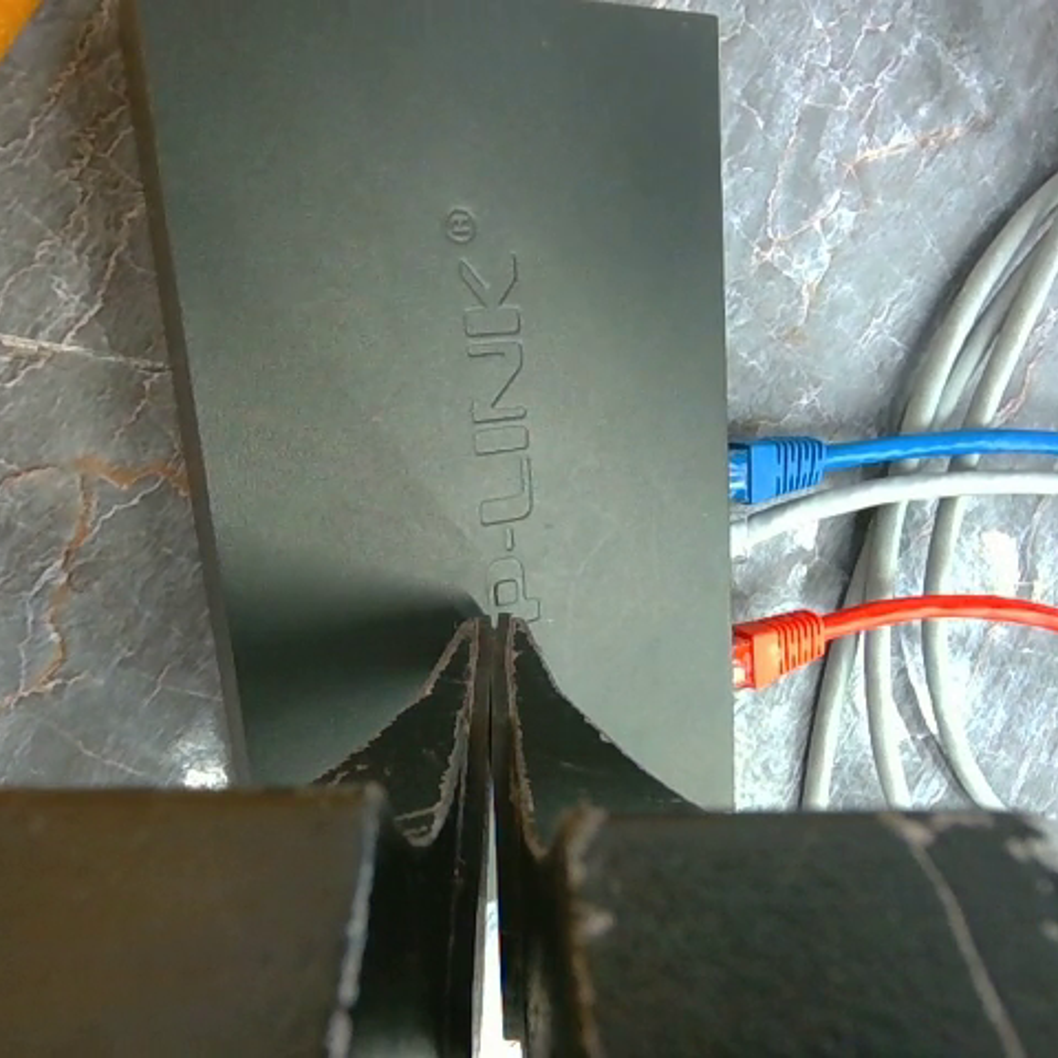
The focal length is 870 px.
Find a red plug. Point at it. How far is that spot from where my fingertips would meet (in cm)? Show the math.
Where the fingertips would meet: at (491, 640), depth ≈ 14.9 cm
Red plug: at (781, 644), depth ≈ 19.6 cm
Ahead = object depth - fingertip depth = 19.6 - 14.9 = 4.7 cm
Right of the fingertips ≈ 6.5 cm
Down from the fingertips ≈ 0.7 cm
Total distance = √(ahead² + right² + down²) = √(4.7² + 6.5² + 0.7²) = 8.1 cm
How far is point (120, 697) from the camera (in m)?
0.153
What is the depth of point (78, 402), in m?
0.142
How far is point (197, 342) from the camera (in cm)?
12.5
